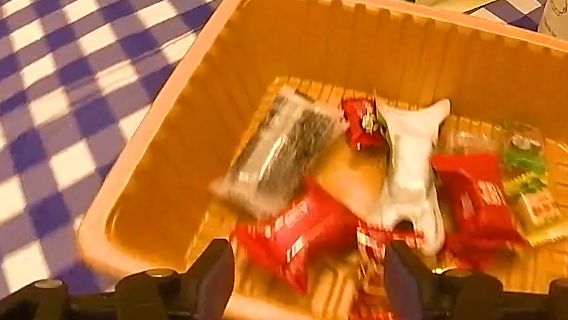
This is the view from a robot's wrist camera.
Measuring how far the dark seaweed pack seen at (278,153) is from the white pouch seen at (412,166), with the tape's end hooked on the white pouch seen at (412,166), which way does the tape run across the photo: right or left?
left

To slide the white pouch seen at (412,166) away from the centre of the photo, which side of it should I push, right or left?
left

